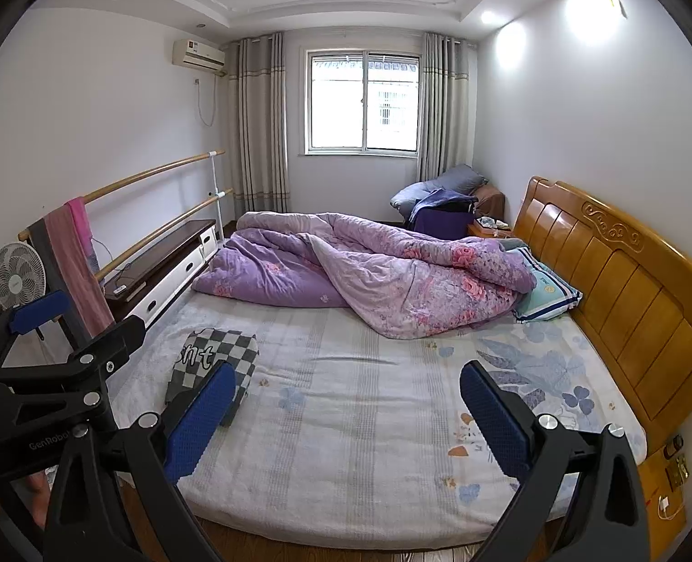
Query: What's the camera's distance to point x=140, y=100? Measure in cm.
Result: 149.5 centimetres.
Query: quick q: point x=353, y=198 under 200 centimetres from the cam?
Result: No.
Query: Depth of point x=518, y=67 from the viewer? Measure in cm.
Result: 141.4 centimetres.
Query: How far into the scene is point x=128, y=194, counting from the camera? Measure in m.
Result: 1.702 metres.
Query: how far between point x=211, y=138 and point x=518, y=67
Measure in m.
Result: 3.207 metres.
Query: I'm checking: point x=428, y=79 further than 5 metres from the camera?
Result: No.
